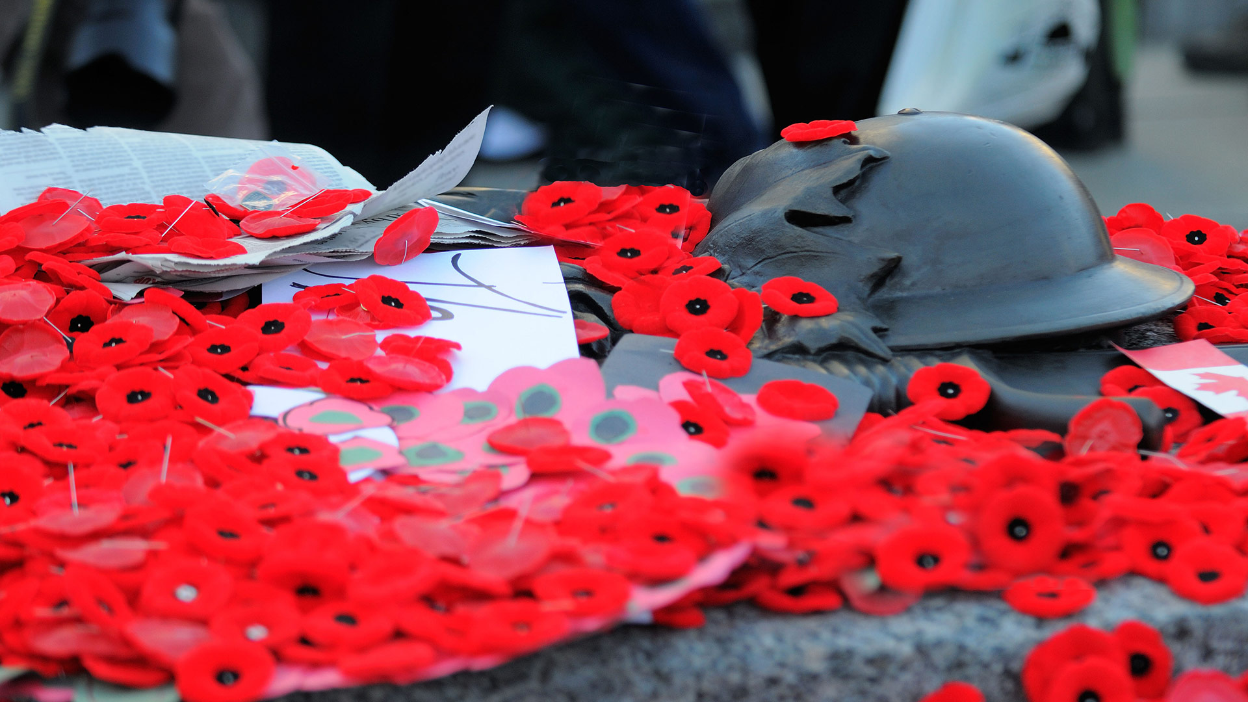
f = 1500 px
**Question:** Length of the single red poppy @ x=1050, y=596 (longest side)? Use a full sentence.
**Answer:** At full length, the single red poppy @ x=1050, y=596 measures close to 4.4 centimetres.

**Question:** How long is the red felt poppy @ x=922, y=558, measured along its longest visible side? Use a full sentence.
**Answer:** End to end, the red felt poppy @ x=922, y=558 spans about 4.5 centimetres.

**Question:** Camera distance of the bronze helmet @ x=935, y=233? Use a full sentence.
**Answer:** From the look of it, the bronze helmet @ x=935, y=233 is 88.7 centimetres from the camera.

